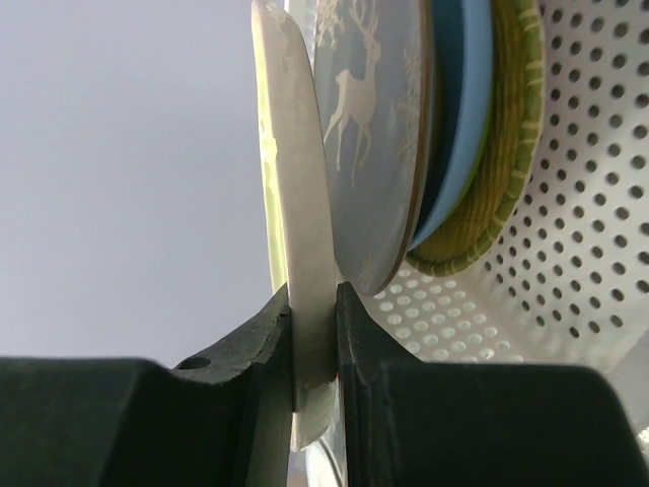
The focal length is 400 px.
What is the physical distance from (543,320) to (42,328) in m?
0.73

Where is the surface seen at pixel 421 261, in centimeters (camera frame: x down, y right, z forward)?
(1.2, 5.6, 25.0)

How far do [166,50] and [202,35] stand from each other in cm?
4.3

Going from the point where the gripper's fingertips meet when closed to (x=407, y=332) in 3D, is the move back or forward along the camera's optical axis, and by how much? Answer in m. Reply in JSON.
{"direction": "forward", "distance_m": 0.092}

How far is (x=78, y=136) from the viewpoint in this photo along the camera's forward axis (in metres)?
0.47

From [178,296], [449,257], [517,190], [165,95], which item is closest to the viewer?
[517,190]

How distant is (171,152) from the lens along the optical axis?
1.732 ft

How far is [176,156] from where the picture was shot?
0.54 metres

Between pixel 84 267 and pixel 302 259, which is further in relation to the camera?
pixel 84 267

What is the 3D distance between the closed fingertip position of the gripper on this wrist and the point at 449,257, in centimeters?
9.9

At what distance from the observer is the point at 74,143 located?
1.560ft

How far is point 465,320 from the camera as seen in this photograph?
246mm

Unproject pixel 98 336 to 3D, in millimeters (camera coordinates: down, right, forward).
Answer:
(167, -412, 696)

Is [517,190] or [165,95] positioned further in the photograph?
[165,95]

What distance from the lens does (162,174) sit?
0.54 m

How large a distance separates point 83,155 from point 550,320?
528 mm

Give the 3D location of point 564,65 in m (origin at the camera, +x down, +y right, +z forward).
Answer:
(-0.085, 0.112, 0.191)

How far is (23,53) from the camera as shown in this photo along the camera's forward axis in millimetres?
402

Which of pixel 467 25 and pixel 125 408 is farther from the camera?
pixel 467 25

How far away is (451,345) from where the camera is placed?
0.761ft

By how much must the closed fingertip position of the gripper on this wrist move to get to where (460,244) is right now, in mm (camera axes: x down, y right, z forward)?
(-17, 73, 61)

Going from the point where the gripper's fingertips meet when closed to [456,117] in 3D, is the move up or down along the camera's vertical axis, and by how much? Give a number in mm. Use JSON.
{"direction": "up", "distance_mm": 68}

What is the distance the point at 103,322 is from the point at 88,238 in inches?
7.33

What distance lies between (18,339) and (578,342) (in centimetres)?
77.5

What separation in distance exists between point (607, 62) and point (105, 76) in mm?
473

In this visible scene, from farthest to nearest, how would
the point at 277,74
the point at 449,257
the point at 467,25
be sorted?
the point at 449,257
the point at 467,25
the point at 277,74

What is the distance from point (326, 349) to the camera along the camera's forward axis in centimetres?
11.8
